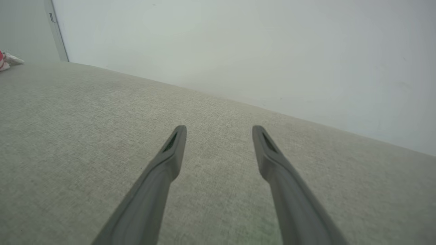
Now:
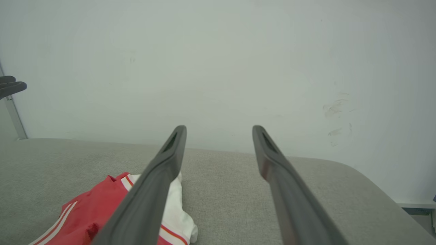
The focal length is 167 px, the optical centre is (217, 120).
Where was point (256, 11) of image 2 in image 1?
out of view
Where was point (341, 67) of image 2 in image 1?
out of view
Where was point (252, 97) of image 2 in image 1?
[370, 39]
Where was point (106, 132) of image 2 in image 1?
[147, 71]
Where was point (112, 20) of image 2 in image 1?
out of view
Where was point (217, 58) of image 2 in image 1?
out of view
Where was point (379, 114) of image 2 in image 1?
out of view
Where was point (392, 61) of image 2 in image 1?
out of view
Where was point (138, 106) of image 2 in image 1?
[186, 40]
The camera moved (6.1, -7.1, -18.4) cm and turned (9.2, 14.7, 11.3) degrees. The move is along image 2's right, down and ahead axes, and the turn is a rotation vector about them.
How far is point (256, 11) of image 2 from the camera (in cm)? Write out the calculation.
In image 1: out of view, so can't triangulate
Depth ≈ 52.1 cm
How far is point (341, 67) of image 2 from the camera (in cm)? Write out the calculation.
In image 1: out of view, so can't triangulate
Depth ≈ 54.3 cm
